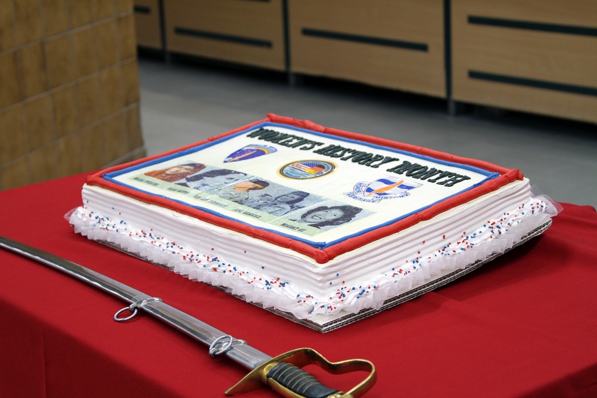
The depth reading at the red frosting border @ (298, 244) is 4 feet.
